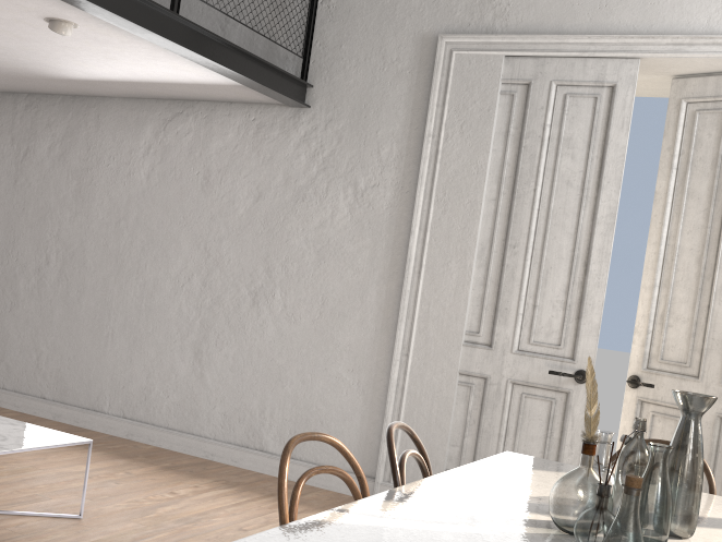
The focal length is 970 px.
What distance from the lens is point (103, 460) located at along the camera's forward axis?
602 cm

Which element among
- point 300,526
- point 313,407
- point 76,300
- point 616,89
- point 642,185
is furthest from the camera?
point 642,185

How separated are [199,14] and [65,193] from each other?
1.69 m

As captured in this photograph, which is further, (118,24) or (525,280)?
(525,280)

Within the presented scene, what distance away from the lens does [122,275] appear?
23.0 ft

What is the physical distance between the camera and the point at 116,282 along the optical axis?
23.0ft

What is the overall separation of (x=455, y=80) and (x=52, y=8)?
2.48m

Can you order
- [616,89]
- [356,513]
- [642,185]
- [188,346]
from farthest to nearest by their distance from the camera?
[642,185]
[188,346]
[616,89]
[356,513]

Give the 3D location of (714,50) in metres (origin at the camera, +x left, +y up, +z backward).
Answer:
(-1.91, 1.19, -5.43)

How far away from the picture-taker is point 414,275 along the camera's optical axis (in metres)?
6.05

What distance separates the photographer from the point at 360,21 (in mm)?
6341

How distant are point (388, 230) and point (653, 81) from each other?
1.86 metres

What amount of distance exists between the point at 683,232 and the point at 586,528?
12.7 feet

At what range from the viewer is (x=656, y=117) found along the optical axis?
145 feet

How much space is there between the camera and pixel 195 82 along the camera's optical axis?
6133mm

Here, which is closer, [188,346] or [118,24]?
[118,24]

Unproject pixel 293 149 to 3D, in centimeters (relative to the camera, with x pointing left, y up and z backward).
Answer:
(45, 81, -648)

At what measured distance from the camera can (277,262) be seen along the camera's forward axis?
21.2 ft

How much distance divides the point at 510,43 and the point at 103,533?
3644mm

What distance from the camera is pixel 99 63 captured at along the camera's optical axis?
19.5 ft

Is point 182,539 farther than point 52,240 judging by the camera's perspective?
No

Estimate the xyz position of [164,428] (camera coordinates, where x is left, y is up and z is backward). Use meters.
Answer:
(1.40, -1.11, -6.75)

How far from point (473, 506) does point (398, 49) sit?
4.15 metres
